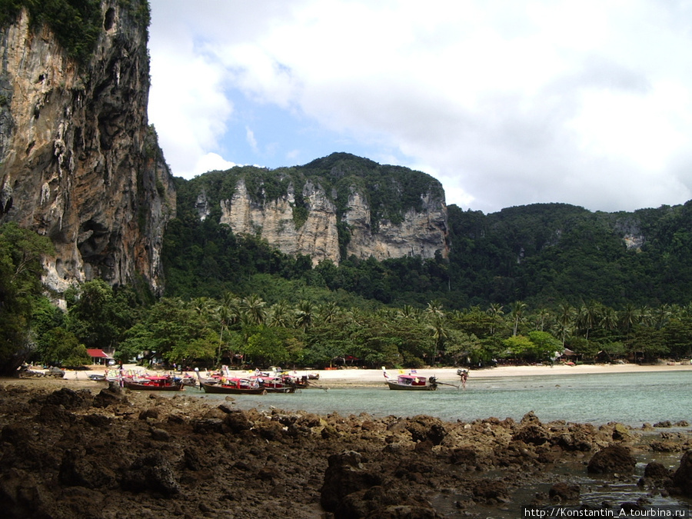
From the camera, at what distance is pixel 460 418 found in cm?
2605

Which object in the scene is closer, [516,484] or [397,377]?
[516,484]

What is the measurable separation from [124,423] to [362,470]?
10237mm

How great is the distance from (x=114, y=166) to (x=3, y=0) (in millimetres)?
25867

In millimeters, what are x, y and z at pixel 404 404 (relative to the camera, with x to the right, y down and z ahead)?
(3392, 8336, 32406)

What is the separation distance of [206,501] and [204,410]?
15.1 m

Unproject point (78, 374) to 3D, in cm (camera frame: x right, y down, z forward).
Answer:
(-2201, 947, 4616)

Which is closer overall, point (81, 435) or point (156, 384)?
point (81, 435)

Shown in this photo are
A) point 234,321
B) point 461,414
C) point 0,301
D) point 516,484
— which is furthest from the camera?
point 234,321

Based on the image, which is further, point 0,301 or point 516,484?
point 0,301

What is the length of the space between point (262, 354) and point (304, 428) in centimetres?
3797

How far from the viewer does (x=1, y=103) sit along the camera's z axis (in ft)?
139

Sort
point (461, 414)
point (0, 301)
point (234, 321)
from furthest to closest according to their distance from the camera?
point (234, 321)
point (0, 301)
point (461, 414)

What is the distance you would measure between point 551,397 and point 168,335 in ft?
118

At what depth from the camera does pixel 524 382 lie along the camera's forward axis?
171 ft

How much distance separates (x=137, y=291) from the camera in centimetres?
7975

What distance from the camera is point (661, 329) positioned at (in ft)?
244

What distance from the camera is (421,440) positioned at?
18.7 meters

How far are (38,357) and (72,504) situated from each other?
47.3 meters

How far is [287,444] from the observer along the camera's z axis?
17344 millimetres

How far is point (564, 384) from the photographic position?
4903 centimetres

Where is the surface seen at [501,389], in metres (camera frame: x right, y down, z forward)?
(12.24, 10.22, 44.19)

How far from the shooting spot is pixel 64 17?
50.6m
